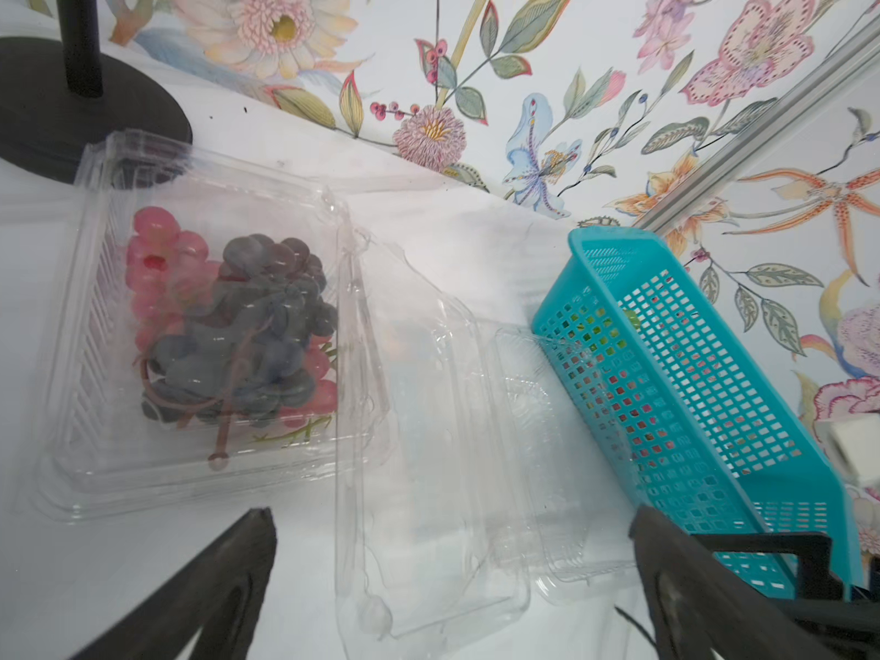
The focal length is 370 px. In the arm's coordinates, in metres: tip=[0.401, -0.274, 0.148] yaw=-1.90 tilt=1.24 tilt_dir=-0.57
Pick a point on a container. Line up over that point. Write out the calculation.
Container: pixel (116, 461)
Where the gripper would land: (302, 589)
Gap right in the image ~ -0.094 m
Gap up in the image ~ 0.041 m
Image right, in the arm's axes = (cos(yaw), sin(yaw)) = (cos(-1.90), sin(-1.90)) = (-0.323, -0.946)
Image up, in the arm's axes = (-sin(yaw), cos(yaw)) = (0.946, -0.323)
Move = gap right * image right + gap up * image up = -0.094 * (-0.323, -0.946) + 0.041 * (0.946, -0.323) = (0.069, 0.076) m
New position = tip + move = (0.401, -0.274) + (0.069, 0.076) = (0.470, -0.198) m
Distance to move = sqrt(0.069**2 + 0.076**2) = 0.103 m
Already lined up (within 0.02 m)? 0.103 >= 0.02, so no
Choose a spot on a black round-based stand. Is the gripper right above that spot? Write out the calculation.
Black round-based stand: pixel (39, 94)
Where the gripper would land: (302, 589)
Gap right in the image ~ -0.213 m
Gap up in the image ~ 0.213 m
Image right, in the arm's axes = (cos(yaw), sin(yaw)) = (cos(-1.90), sin(-1.90)) = (-0.323, -0.946)
Image up, in the arm's axes = (-sin(yaw), cos(yaw)) = (0.946, -0.323)
Move = gap right * image right + gap up * image up = -0.213 * (-0.323, -0.946) + 0.213 * (0.946, -0.323) = (0.270, 0.133) m
New position = tip + move = (0.401, -0.274) + (0.270, 0.133) = (0.671, -0.141) m
Distance to move = sqrt(0.270**2 + 0.133**2) = 0.301 m
Lined up (within 0.02 m)? 0.301 >= 0.02, so no
